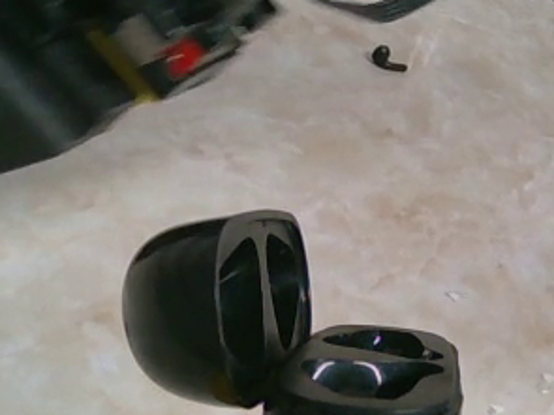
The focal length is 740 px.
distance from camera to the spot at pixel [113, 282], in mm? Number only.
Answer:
387
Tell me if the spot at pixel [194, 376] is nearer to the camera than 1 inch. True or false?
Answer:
false
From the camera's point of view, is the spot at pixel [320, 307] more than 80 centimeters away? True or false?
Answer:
false
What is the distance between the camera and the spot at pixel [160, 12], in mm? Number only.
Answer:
166
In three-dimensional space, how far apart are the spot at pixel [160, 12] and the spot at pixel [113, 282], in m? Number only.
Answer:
0.242
